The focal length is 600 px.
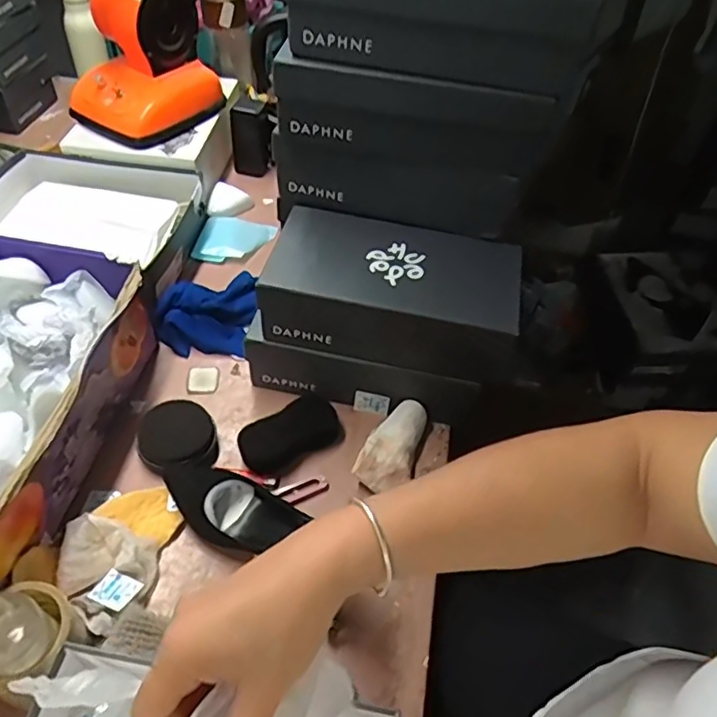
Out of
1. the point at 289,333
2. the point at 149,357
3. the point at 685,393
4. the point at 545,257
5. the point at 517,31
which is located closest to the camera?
the point at 517,31

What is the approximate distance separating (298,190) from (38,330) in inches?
14.01

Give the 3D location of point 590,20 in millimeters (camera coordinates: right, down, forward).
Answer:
(222, -323, 579)

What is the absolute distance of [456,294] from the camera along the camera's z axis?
68.6 cm

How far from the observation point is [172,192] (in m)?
0.957

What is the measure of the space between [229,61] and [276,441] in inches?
30.97

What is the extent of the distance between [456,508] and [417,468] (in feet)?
1.429

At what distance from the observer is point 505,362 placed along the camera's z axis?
703 millimetres

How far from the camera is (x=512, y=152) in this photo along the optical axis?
0.687 meters

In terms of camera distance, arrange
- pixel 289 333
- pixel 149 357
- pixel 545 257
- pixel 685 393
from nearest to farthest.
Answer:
pixel 289 333, pixel 149 357, pixel 685 393, pixel 545 257

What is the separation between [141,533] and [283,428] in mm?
197

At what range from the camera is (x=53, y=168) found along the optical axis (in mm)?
947

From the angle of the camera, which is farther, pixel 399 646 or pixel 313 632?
pixel 399 646

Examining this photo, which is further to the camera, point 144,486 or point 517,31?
point 144,486

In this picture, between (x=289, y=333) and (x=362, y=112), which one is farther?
(x=289, y=333)

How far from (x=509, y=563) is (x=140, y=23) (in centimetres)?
91.6

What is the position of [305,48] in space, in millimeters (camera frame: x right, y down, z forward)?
(-54, -319, 623)

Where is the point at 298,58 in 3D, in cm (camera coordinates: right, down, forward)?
(-6.3, -31.2, 63.0)

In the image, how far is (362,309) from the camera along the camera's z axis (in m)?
0.679

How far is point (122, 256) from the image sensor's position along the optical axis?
876mm

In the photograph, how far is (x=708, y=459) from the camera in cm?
29.9

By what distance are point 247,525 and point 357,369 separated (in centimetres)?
22.7

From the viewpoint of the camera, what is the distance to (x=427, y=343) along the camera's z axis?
0.699 m
